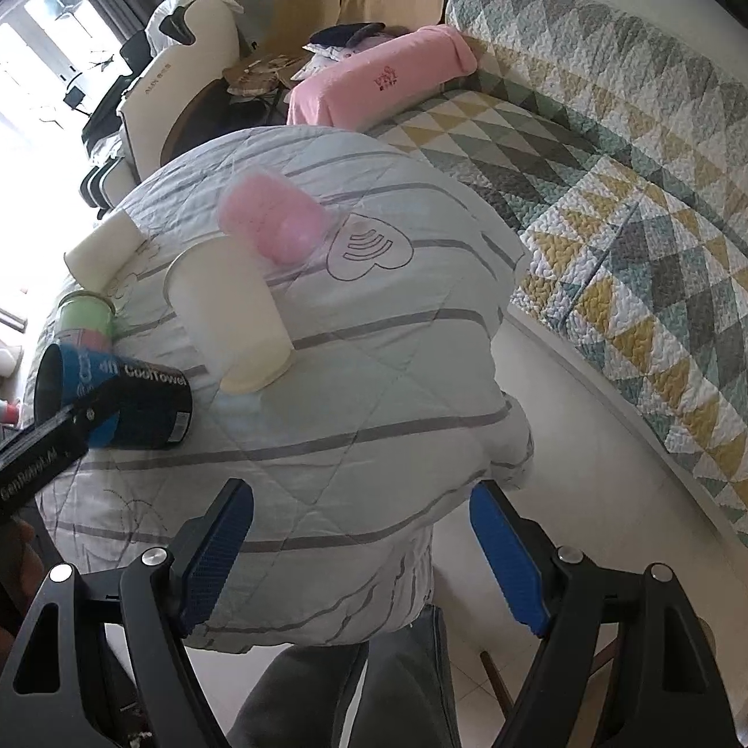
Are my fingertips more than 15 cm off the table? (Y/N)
N.
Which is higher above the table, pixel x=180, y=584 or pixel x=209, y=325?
Pixel x=180, y=584.
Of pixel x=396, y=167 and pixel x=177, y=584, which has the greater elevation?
Pixel x=177, y=584.
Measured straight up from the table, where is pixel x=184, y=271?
6.6 cm.
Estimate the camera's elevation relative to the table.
20.3 cm.
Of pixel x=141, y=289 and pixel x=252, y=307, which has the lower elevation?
Pixel x=141, y=289.
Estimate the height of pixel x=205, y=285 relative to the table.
5.8 cm.
